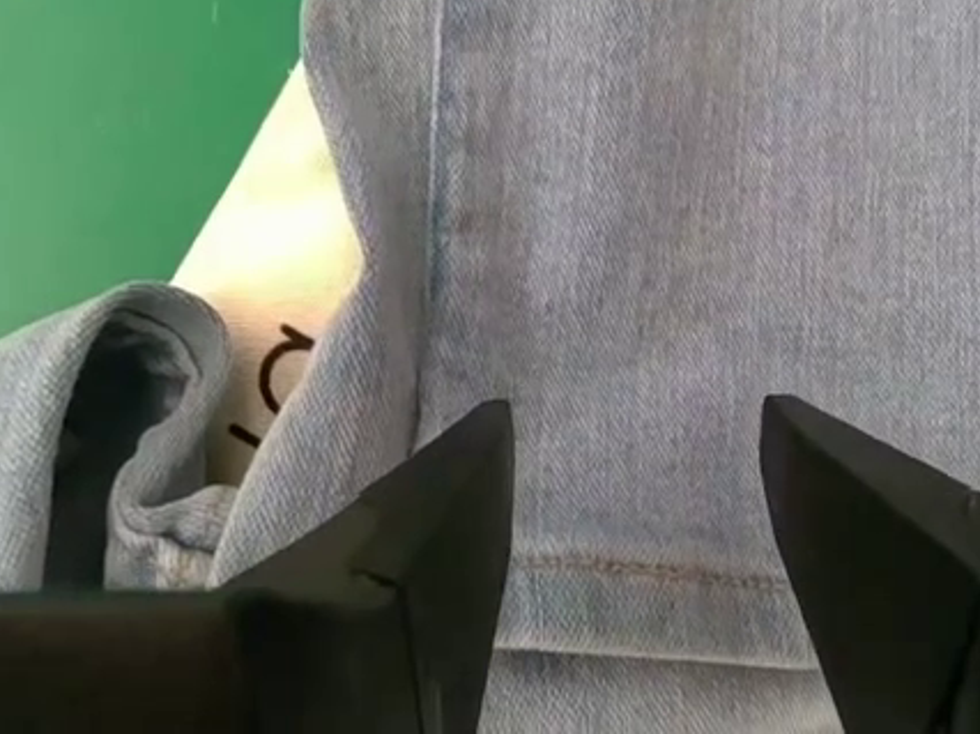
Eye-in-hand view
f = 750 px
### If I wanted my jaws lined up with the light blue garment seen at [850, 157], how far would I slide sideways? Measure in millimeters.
40 millimeters to the right

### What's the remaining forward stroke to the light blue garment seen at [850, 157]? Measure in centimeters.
Roughly 3.6 centimeters

